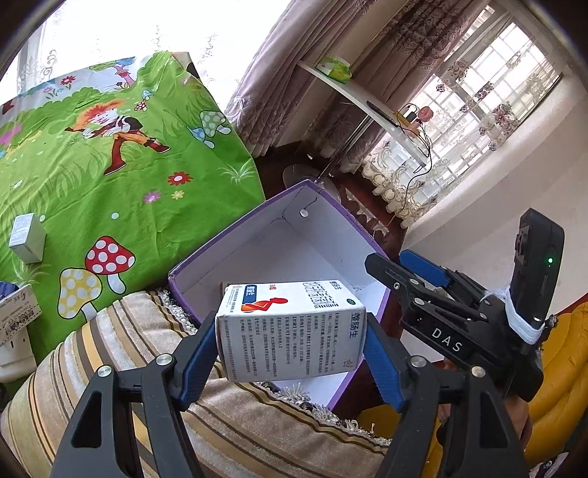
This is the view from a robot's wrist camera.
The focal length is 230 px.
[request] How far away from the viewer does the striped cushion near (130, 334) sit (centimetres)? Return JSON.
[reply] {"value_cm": 13.6}
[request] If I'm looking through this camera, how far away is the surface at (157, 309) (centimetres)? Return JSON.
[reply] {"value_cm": 18.0}
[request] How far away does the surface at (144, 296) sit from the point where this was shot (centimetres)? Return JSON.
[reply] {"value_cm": 18.9}
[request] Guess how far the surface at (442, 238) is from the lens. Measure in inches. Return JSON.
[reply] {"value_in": 44.9}
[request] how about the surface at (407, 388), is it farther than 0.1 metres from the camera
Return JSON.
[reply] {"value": false}
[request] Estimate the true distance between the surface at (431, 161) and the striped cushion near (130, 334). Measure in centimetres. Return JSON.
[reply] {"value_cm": 169.0}
